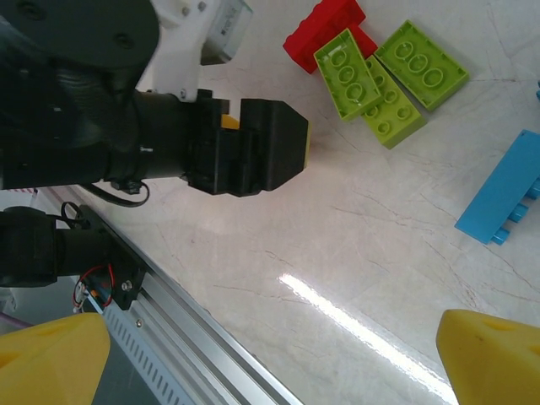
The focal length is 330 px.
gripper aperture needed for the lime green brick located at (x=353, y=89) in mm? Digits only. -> 32
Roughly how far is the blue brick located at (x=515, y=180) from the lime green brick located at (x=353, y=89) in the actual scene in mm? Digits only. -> 122
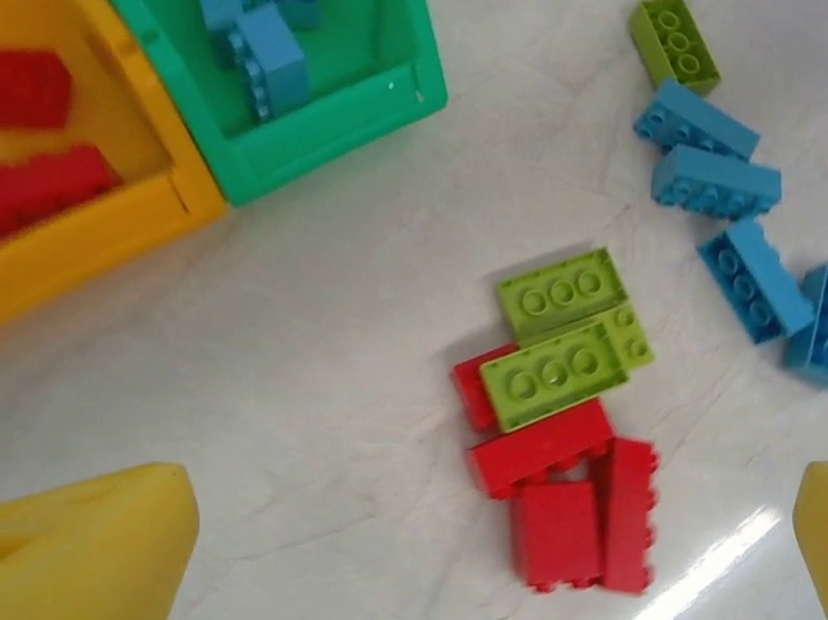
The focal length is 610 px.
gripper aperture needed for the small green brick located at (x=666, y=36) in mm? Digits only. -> 37
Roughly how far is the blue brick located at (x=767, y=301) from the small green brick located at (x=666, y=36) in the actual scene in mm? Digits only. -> 175
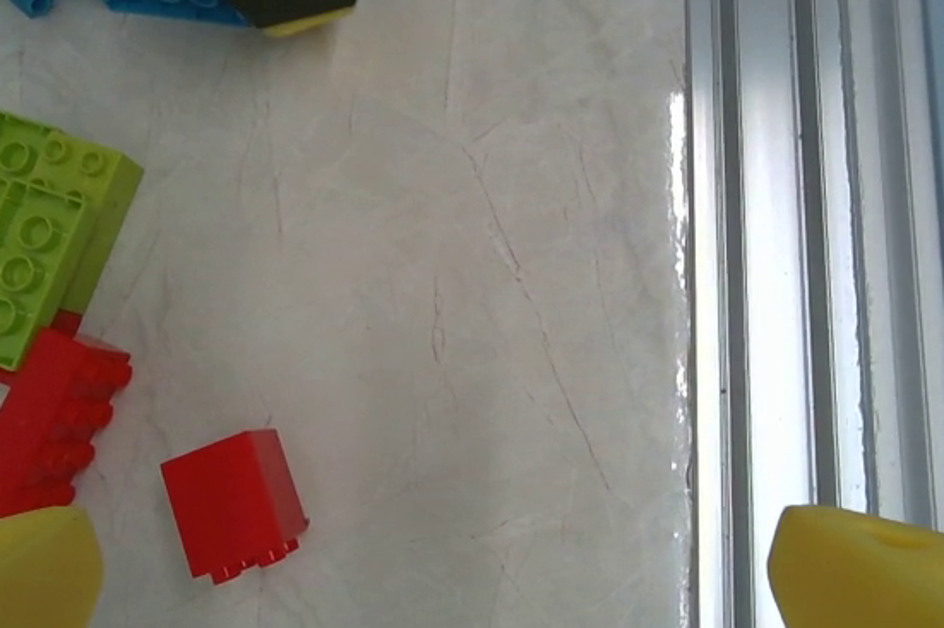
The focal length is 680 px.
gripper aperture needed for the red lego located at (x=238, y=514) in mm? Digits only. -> 40
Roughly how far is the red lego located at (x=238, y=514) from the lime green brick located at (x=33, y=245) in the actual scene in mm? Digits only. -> 125
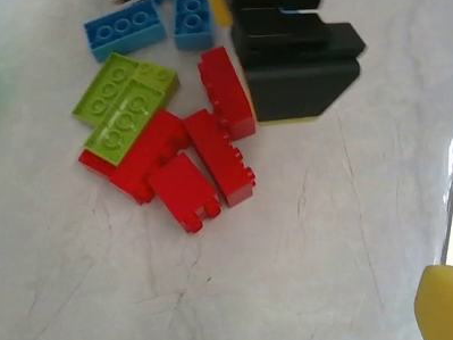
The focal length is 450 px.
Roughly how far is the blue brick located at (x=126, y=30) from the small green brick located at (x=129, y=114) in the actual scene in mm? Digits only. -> 84
